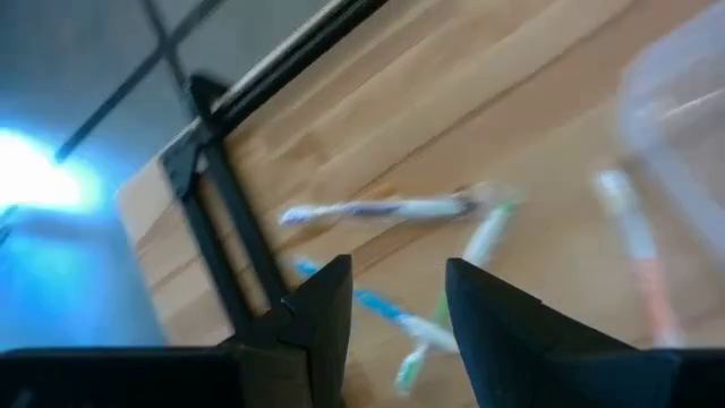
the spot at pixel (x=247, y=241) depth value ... 14.8 inches.
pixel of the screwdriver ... Not in frame.
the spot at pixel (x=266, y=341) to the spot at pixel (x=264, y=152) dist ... 13.8 inches.
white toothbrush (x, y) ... (x=380, y=210)
